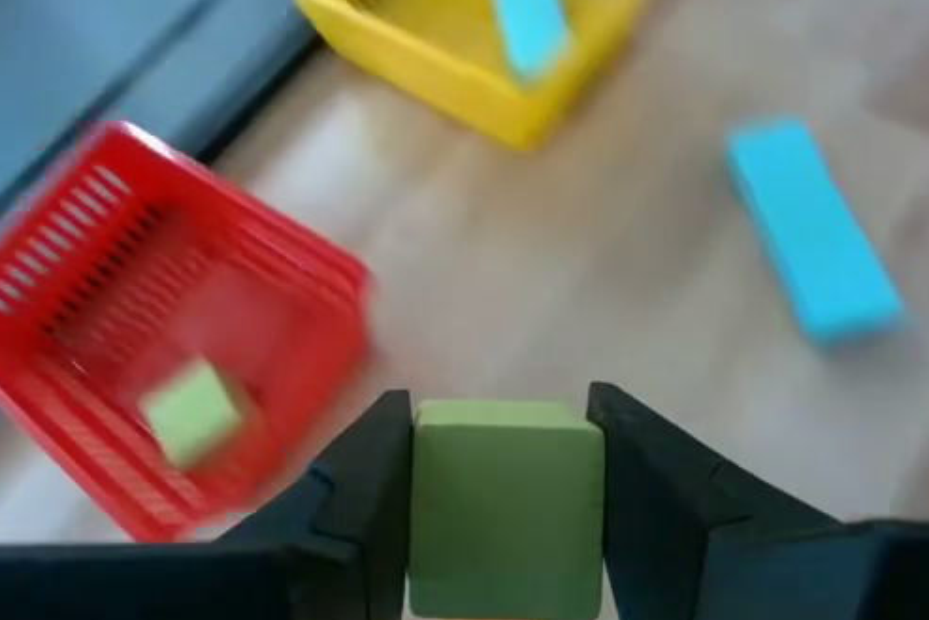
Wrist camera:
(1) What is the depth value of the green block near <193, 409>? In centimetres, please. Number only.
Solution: 22.9
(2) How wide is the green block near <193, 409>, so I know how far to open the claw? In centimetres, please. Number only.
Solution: 3.3
